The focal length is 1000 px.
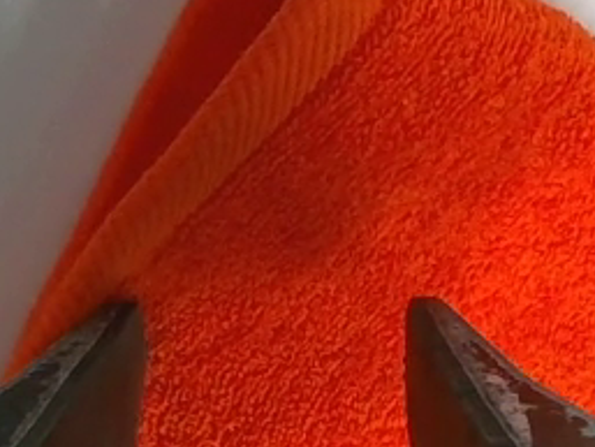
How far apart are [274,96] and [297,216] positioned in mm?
25

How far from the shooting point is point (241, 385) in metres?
0.166

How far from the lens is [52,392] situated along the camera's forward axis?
4.09 inches

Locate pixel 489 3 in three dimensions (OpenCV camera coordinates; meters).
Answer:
(0.030, -0.035, 0.156)

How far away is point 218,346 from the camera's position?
16.2 cm

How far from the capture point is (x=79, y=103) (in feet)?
0.441

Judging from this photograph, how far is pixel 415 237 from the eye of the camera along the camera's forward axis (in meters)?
0.171

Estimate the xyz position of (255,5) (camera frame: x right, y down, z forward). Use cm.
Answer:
(-0.6, -3.0, 13.9)

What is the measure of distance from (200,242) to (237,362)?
2.4 cm

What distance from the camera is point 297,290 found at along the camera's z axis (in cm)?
16.5

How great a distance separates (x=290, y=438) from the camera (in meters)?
0.174

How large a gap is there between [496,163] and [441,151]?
1.2 centimetres

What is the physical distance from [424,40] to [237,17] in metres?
0.032

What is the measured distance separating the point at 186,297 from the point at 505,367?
58 millimetres

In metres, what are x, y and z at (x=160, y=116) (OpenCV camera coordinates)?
(-0.019, -0.015, 0.139)

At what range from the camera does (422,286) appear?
0.176m

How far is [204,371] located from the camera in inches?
6.39
